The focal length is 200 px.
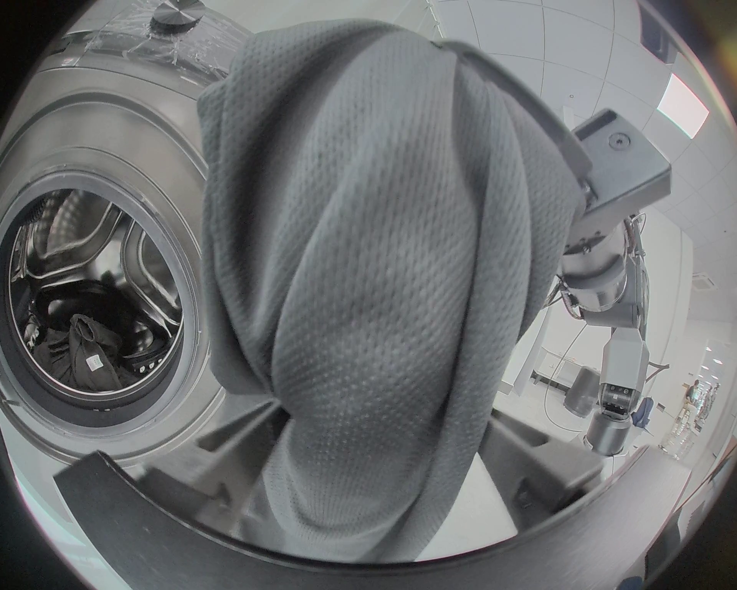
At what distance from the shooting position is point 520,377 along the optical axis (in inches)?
52.62

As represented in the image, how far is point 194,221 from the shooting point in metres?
0.16

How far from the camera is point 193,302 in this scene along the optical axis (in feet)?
0.61

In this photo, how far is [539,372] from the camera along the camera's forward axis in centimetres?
170.0

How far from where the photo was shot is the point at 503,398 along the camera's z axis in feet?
4.16

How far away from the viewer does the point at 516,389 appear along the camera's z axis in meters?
1.38
